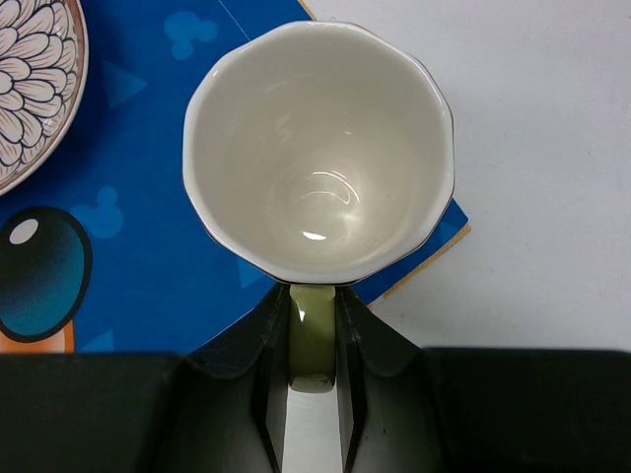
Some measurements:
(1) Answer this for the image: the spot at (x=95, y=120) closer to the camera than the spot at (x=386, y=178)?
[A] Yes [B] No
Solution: [B]
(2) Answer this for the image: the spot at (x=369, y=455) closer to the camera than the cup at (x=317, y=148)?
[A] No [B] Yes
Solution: [B]
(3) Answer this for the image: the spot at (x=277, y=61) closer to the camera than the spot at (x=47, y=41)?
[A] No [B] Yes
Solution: [B]
